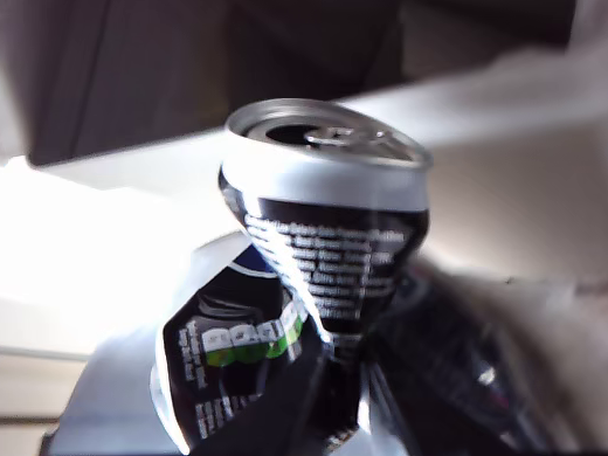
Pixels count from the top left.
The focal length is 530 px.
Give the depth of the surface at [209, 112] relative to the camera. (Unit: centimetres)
Approximately 29.7 cm.
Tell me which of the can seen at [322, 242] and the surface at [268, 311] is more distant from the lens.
The surface at [268, 311] is the farther one.
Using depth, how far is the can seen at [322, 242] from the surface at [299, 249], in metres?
Estimated: 0.005 m.
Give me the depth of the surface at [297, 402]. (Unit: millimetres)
The surface at [297, 402] sits about 94 mm away.
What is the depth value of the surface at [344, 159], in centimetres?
10.8 cm from the camera.
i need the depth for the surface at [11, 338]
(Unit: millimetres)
The depth is 459 mm.
